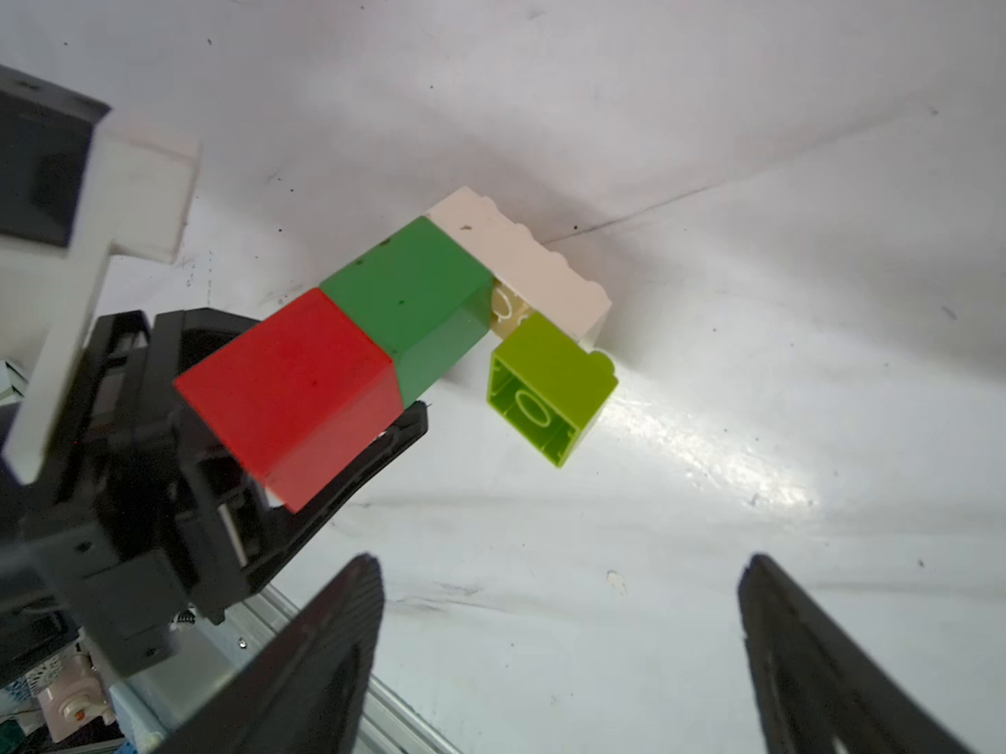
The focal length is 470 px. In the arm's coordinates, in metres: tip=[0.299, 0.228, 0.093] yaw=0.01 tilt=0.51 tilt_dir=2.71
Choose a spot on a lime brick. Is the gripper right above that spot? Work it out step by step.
Lime brick: pixel (552, 384)
Going straight down, the gripper lands at: (664, 424)
Offset right in the image ≈ -0.021 m
Offset up in the image ≈ 0.027 m
Image right, in the arm's axes = (cos(yaw), sin(yaw)) = (cos(0.01), sin(0.01)) = (1.000, 0.010)
Image up, in the arm's axes = (-sin(yaw), cos(yaw)) = (-0.010, 1.000)
Move = offset right * image right + offset up * image up = -0.021 * (1.000, 0.010) + 0.027 * (-0.010, 1.000) = (-0.021, 0.027) m
New position = tip + move = (0.299, 0.228) + (-0.021, 0.027) = (0.278, 0.255) m
Distance to move = sqrt((-0.021)^2 + 0.027^2) = 0.034 m
Lined up (within 0.02 m)? 0.034 >= 0.02, so no
